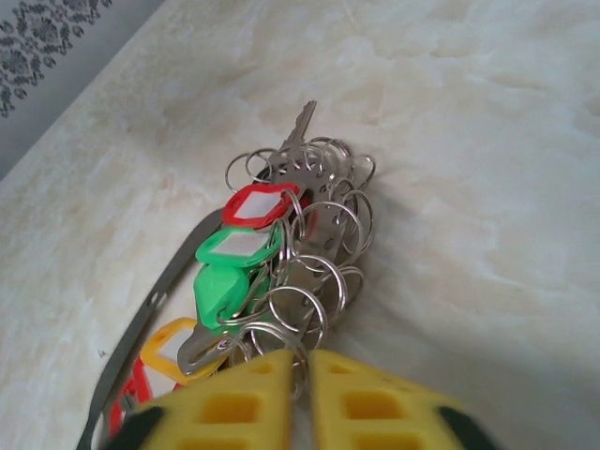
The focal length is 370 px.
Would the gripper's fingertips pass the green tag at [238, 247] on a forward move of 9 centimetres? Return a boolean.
True
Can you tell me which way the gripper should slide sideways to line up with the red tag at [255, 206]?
Left.
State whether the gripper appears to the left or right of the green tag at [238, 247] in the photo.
Right.
